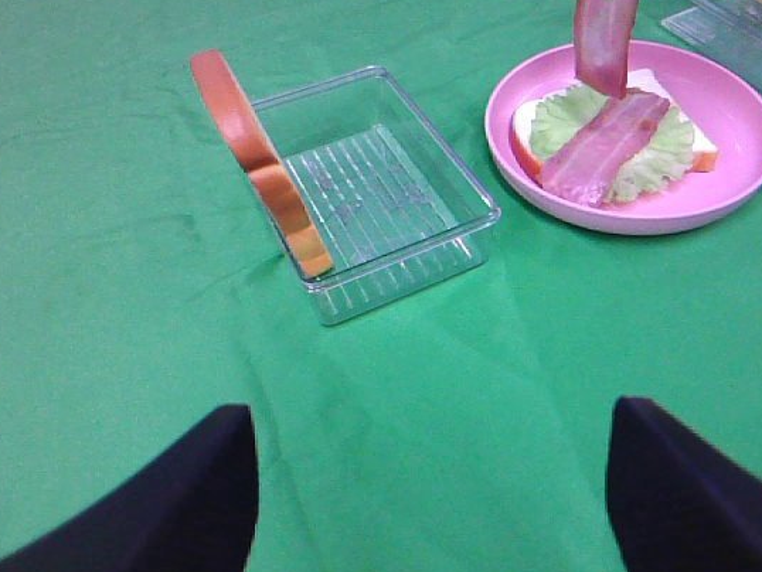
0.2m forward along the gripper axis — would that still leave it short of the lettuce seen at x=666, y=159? Yes
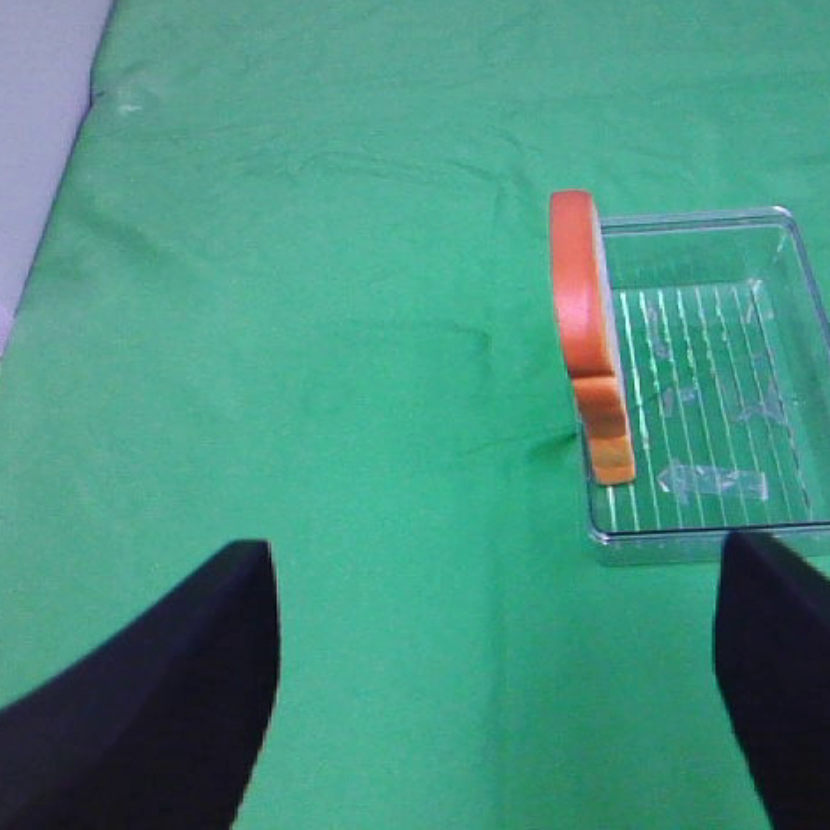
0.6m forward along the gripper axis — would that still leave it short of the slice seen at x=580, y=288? No
